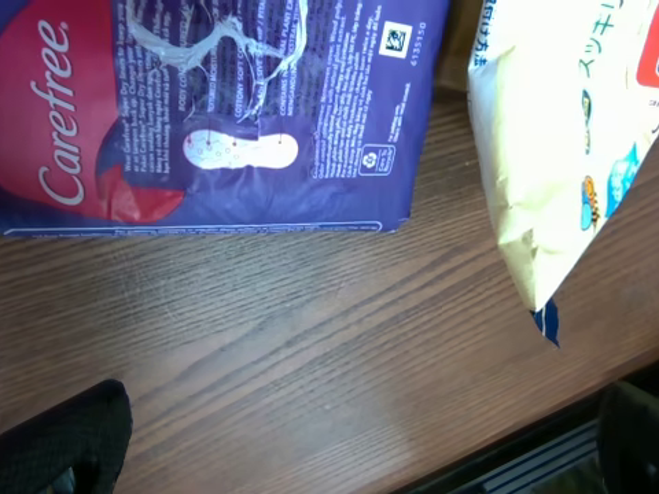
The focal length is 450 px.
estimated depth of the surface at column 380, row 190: 14.2 cm
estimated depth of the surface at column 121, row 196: 11.7 cm
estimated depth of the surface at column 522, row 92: 11.5 cm
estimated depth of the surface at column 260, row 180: 12.6 cm
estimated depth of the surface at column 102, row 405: 8.5 cm
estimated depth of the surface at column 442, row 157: 20.8 cm
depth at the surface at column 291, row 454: 27.9 cm
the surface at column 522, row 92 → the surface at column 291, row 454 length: 24.8 cm
